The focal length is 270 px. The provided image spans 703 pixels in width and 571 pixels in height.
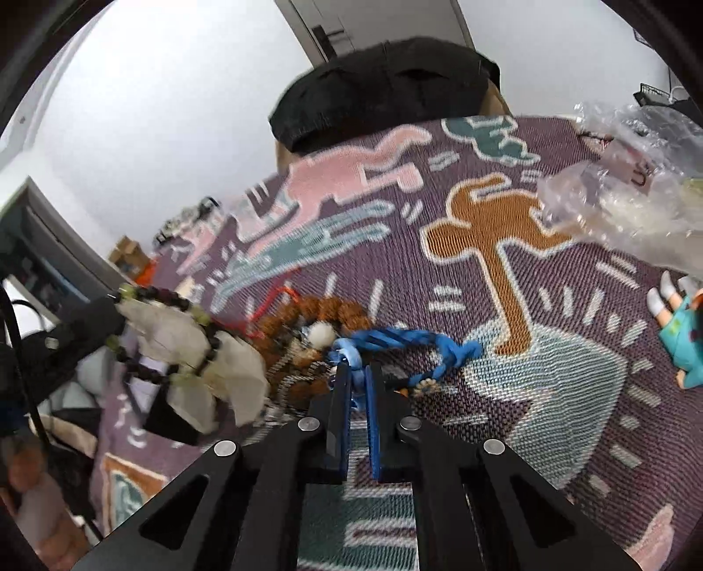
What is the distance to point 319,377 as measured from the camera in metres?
0.168

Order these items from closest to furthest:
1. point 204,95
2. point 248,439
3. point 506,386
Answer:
point 506,386 < point 248,439 < point 204,95

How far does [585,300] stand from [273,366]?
22.3cm

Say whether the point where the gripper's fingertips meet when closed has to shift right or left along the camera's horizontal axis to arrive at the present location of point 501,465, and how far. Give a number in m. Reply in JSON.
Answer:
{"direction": "right", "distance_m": 0.039}

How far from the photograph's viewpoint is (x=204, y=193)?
1.589 metres

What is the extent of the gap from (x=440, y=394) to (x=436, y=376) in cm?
1.1

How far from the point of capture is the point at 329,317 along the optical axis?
7.68 inches

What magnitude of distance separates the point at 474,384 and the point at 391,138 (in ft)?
1.023

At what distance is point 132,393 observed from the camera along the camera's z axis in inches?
7.37

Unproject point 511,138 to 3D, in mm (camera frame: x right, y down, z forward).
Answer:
(197, -208, 255)

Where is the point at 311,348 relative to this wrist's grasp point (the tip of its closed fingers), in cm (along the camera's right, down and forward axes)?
(-3.2, -0.4, 5.4)

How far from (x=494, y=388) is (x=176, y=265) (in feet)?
1.723

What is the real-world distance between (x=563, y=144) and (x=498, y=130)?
0.091 meters

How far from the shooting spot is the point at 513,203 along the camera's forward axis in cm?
20.5

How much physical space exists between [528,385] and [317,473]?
126 mm

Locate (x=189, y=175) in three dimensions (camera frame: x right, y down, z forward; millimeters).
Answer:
(-1142, -869, 1446)

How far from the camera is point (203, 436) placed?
0.631ft

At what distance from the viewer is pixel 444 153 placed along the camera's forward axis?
11.11 inches

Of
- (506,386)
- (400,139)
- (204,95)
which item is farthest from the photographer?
(204,95)

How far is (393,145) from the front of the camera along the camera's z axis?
30.6 centimetres

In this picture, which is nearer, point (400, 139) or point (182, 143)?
point (400, 139)

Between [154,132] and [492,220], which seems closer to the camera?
[492,220]

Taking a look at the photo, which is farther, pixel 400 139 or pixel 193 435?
pixel 400 139

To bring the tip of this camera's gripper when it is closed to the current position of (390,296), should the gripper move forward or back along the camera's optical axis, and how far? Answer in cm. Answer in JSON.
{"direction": "forward", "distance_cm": 7.3}

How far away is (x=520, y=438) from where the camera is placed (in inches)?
4.47

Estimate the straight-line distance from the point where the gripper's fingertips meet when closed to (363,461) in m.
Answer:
0.060

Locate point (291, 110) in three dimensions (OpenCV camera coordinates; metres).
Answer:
(-0.138, -0.408, 0.456)
